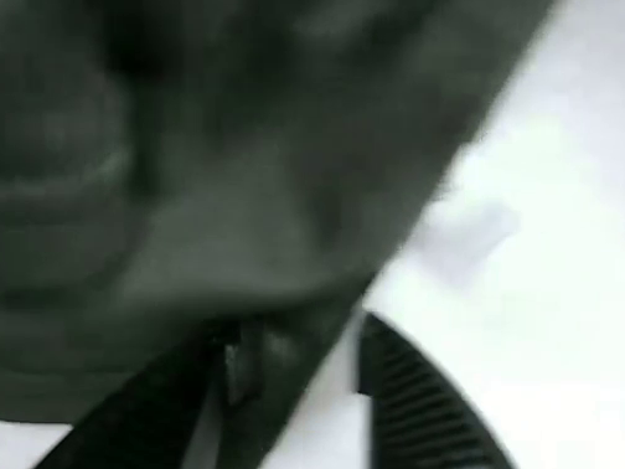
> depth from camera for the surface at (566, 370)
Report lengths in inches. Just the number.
4.8
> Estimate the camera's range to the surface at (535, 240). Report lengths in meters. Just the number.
0.113
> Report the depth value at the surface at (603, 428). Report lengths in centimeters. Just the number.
12.6
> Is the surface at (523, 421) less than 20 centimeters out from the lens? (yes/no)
Yes
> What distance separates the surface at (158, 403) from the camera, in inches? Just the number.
3.9
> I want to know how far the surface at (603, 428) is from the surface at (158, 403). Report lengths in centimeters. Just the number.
9.7
